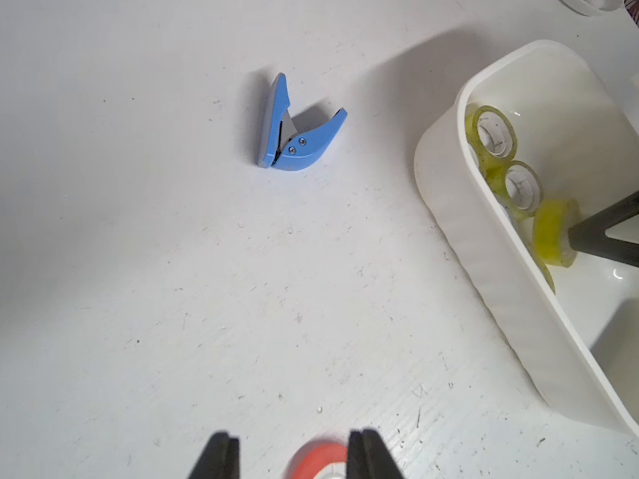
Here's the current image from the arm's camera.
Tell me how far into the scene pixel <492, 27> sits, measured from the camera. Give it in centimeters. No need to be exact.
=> Approx. 40 centimeters
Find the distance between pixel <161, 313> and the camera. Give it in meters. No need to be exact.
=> Approx. 0.23 meters
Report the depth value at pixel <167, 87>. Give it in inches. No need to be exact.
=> Approx. 10 inches
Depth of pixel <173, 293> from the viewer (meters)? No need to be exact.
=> Approx. 0.23 meters
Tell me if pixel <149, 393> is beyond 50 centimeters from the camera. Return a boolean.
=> False
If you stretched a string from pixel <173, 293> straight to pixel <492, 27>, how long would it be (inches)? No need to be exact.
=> Approx. 14 inches
